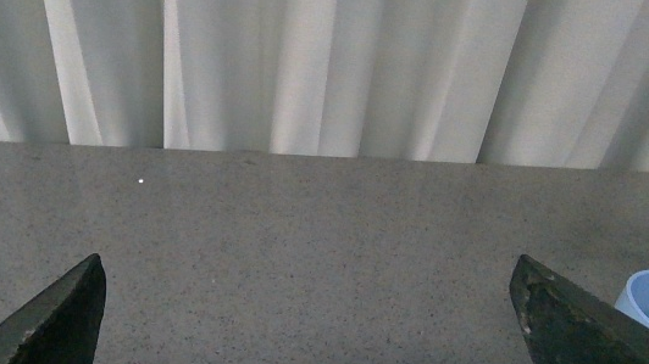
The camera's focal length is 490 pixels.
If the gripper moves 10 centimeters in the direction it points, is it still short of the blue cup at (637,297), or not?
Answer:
yes
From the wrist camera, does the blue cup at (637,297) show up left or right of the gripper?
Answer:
My answer: right.
